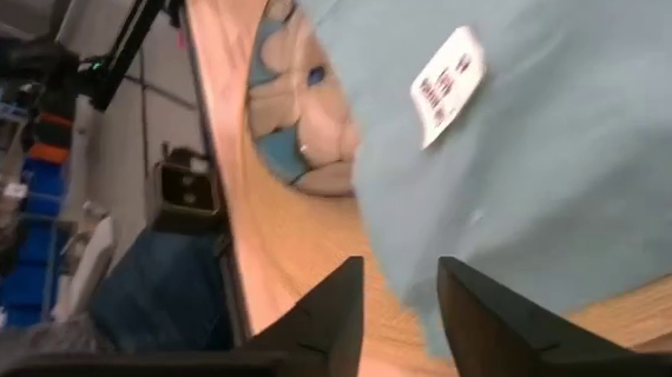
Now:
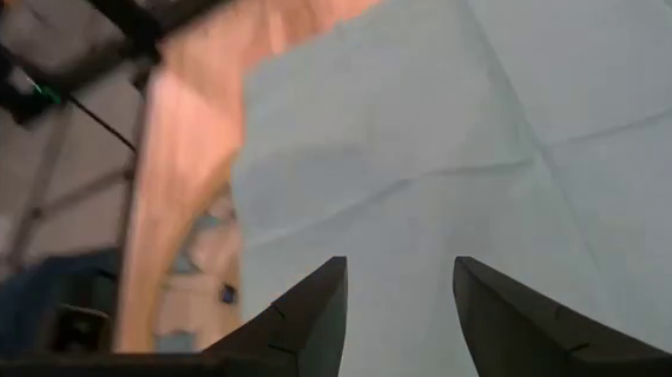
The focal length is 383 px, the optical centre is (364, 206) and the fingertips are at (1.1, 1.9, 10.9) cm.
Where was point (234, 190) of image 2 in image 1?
out of view
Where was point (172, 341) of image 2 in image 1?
[271, 140]
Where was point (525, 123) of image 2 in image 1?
out of view
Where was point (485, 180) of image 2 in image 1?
out of view
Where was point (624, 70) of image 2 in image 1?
out of view
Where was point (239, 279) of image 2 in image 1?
[323, 53]
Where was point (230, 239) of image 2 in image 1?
[300, 29]
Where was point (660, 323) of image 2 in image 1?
out of view
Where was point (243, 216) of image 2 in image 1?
[302, 0]
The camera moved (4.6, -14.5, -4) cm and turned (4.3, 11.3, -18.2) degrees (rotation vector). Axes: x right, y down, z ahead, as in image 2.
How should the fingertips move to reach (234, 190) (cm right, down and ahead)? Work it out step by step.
In image 1: out of view, so can't triangulate
Depth ≈ 31.5 cm
Right of the camera = (x − centre x) × depth ÷ focal length = (234 − 364) × 31.5 ÷ 383 = -10.7 cm
Down from the camera = (y − centre y) × depth ÷ focal length = (190 − 206) × 31.5 ÷ 383 = -1.3 cm
From the fingertips = (right, down, depth) − fingertips = (-10.7, -1.3, 31.5) − (1.1, 1.9, 10.9) = (-11.8, -3.2, 20.6) cm
Would the fingertips close on that exact spot? no
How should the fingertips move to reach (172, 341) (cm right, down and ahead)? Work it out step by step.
In image 1: (271, 140)
Lens distortion: small
With the camera's turn undone = (271, 140) rotated by (-4.3, -11.3, 18.2) degrees = (212, 126)
Parallax in y = 126 − 341 = -215 px
Pixels from centre = 126 − 206 = -80 px
Depth = (focal length × move down − pixels from centre × move ahead) ÷ parallax = (383 × (-14.5) − (-80) × (-4)) ÷ (-215) = (-5553.5 − 320) ÷ (-215) = -5873.5 ÷ (-215) = 27.3 cm
Right of the camera = (x − centre x) × depth ÷ focal length = (172 − 364) × 27.3 ÷ 383 = -13.7 cm
Down from the camera = (y − centre y) × depth ÷ focal length = (341 − 206) × 27.3 ÷ 383 = 9.6 cm
From the fingertips = (right, down, depth) − fingertips = (-13.7, 9.6, 27.3) − (1.1, 1.9, 10.9) = (-14.8, 7.7, 16.4) cm
Would the fingertips close on that exact spot? no
